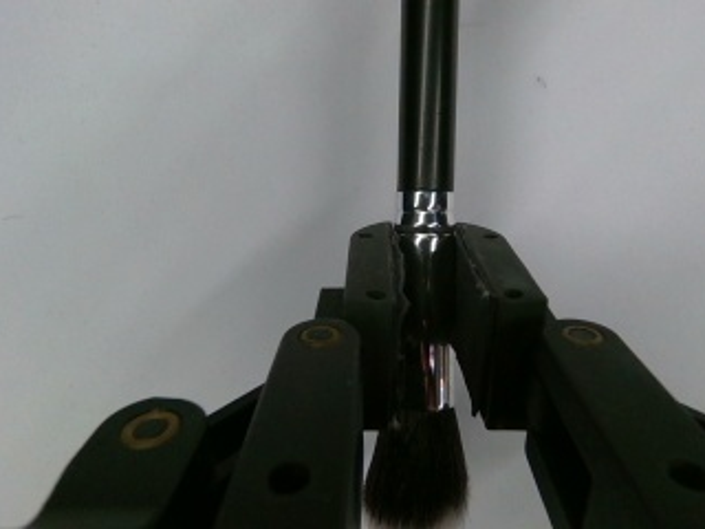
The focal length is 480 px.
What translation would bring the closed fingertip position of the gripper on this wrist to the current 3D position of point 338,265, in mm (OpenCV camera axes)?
(-23, -2, 32)

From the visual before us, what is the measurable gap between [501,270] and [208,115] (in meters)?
0.10

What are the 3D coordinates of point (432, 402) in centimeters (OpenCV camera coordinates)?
(1.5, 2.6, 9.0)

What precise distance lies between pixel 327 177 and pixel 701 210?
10.6cm

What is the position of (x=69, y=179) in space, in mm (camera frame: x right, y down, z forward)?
(-85, -26, 152)

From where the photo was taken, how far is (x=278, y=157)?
0.14 m

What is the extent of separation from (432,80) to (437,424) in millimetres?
63

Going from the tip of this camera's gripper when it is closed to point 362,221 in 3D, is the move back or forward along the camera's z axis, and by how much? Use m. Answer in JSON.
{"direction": "forward", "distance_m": 0.029}

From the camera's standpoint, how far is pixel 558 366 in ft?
0.21

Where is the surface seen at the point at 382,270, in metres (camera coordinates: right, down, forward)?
(0.005, 0.001, 0.084)

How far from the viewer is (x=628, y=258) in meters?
0.13

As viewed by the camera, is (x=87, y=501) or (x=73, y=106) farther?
(x=73, y=106)

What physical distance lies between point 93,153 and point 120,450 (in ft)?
0.39

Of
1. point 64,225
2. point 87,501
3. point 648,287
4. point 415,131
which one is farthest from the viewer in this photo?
point 64,225

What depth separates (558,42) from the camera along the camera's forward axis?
12.7 cm

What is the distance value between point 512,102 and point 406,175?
62 millimetres

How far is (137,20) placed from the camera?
0.472 ft

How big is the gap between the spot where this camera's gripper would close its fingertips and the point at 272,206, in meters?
0.06

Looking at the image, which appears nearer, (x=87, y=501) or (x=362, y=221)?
(x=87, y=501)

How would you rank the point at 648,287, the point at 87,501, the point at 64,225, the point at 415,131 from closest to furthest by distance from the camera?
the point at 87,501 < the point at 415,131 < the point at 648,287 < the point at 64,225

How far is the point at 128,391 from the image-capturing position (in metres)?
0.16

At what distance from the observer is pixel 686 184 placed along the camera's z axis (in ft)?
0.41

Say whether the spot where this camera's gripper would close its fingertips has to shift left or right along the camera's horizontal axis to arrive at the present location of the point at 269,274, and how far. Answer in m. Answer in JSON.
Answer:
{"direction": "left", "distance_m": 0.043}

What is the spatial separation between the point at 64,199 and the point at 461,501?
141mm

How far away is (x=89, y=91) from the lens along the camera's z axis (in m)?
0.15

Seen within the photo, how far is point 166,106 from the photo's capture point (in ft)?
0.48

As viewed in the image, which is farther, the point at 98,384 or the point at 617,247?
the point at 98,384
